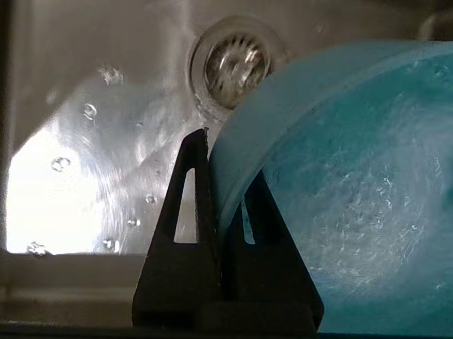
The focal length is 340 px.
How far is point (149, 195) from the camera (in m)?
0.382
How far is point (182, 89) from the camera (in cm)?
36.9
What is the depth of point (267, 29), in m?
0.378
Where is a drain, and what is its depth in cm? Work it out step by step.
Location: (240, 52)
Opposite edges: (195, 93), (267, 27)
Span in pixels = √((267 - 195)² + (93 - 27)²) = 98 px
Real span ≈ 11.0 cm
Distance from the camera = focal length × real span / span in pixels = 340 × 11.0 / 98 = 38.2 cm
